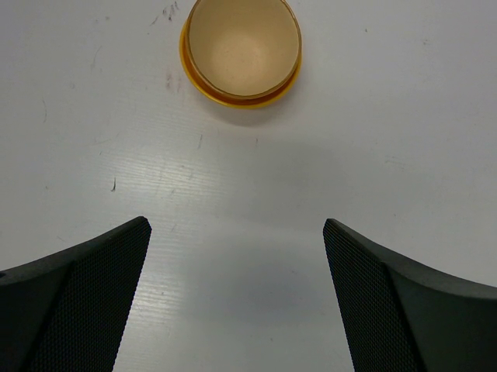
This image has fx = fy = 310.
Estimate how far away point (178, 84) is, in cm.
34.6
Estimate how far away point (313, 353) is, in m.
0.34
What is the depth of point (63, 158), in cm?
32.5
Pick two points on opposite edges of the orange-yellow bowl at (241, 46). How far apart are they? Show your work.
Actual span ≈ 11.7 cm
Edge pixels: (180, 53), (300, 53)
Span in pixels = 300 − 180 = 120 px
